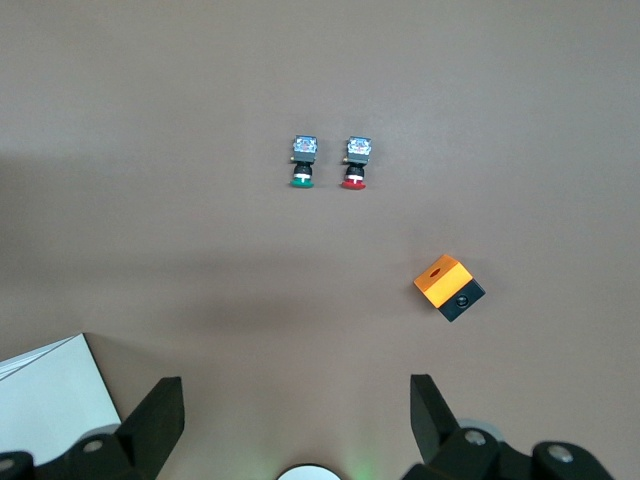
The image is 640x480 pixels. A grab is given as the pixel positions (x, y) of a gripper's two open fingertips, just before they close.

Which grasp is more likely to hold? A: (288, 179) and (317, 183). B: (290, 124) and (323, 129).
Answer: A

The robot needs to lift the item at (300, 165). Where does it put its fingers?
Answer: [[288, 160], [320, 163]]

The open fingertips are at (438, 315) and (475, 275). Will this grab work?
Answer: Yes

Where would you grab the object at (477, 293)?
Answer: [[427, 307], [470, 269]]

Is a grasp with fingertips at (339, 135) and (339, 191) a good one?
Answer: No

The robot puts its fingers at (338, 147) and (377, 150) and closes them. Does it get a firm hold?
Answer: Yes

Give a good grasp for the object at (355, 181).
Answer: [[340, 161], [372, 164]]

